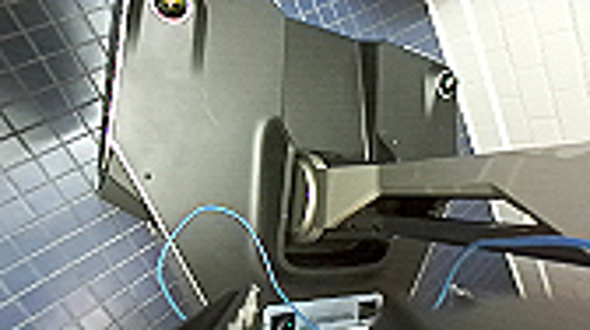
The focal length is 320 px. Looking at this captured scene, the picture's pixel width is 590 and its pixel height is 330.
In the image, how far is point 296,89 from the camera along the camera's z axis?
53.7 centimetres

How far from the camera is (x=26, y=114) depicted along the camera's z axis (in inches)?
23.57

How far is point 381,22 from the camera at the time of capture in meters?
0.937

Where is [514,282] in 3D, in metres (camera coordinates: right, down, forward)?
(0.926, 0.452, 1.299)

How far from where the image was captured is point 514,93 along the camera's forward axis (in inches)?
37.52

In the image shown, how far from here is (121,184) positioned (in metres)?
0.391

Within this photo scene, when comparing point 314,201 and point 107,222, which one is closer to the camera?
point 314,201

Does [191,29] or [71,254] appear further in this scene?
[71,254]

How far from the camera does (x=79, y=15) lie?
63.0cm

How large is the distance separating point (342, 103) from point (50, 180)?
0.585 meters

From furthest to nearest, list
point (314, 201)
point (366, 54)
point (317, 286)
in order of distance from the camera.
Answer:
point (366, 54), point (317, 286), point (314, 201)

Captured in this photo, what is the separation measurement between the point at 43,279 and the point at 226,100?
0.528 m

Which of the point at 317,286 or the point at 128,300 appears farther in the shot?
the point at 128,300

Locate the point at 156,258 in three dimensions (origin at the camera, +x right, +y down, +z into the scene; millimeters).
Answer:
(-300, 188, 699)

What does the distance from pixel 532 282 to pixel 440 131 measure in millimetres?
1045

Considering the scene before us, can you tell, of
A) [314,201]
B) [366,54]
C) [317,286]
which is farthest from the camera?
[366,54]

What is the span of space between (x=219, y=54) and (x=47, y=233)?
503mm

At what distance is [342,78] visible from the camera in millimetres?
581

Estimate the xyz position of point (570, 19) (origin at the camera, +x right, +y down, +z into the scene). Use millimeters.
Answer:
(685, -380, 767)

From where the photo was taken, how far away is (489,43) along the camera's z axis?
94.3 cm

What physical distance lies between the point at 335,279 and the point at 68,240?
0.534 metres

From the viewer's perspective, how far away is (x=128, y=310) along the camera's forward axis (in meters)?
0.676

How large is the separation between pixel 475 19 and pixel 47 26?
1.098 metres
